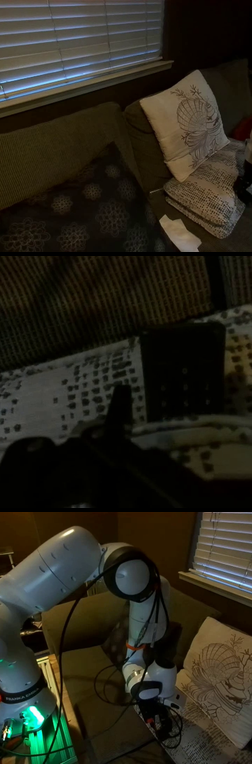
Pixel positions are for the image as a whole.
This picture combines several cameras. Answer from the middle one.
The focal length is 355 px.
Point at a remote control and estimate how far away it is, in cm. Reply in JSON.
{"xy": [183, 363], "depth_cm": 20.5}
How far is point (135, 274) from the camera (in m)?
0.272
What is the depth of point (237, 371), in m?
0.219
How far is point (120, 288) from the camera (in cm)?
28.0
